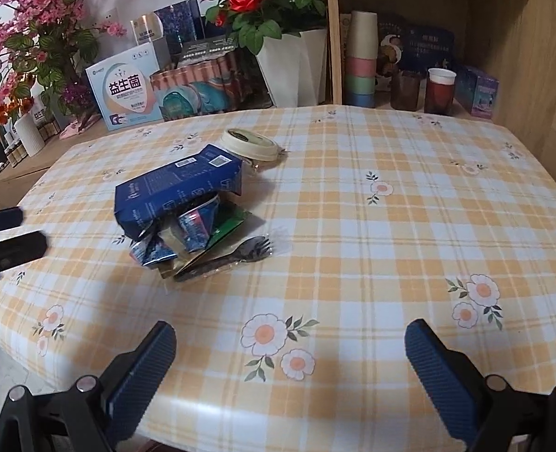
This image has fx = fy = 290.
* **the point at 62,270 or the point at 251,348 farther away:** The point at 62,270.
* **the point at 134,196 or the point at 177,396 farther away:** The point at 134,196.
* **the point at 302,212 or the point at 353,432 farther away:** The point at 302,212.
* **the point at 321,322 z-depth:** 22.8 centimetres.
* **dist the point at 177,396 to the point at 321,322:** 13.6 centimetres.
